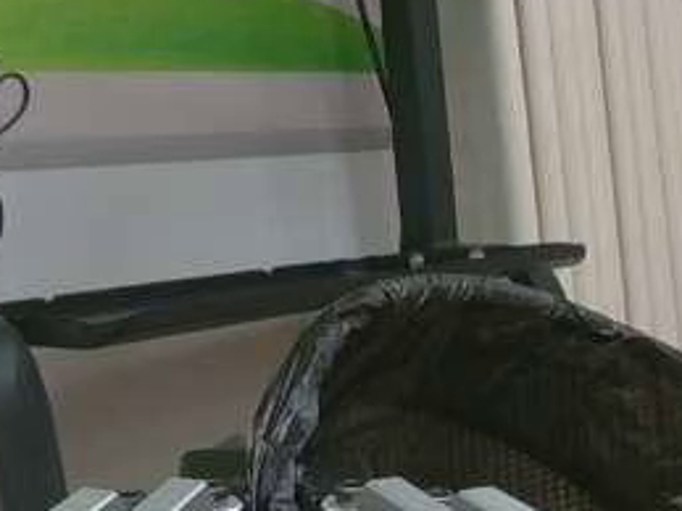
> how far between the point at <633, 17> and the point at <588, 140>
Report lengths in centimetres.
Approx. 17.1 cm.
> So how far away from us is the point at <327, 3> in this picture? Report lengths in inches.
Approx. 43.4 in.
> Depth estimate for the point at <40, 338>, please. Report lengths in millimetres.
Approx. 604 mm.
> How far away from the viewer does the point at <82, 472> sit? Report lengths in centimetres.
Approx. 88.2 cm.
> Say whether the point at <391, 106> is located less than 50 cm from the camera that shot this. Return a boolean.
False
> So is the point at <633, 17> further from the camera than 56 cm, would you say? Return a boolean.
True
